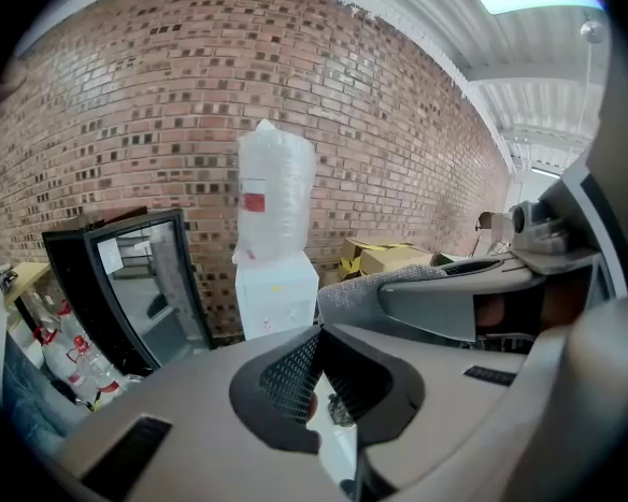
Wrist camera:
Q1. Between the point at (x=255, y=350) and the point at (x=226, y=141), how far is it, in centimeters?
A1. About 75.4 cm

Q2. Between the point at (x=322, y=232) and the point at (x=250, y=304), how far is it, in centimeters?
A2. About 52.8 cm

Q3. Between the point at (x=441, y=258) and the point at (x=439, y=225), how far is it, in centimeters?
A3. About 51.9 cm

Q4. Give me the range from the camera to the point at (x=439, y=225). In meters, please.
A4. About 1.294 m

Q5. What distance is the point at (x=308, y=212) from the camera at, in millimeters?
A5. About 523 mm

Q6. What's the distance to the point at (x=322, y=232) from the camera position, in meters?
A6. About 0.882 m

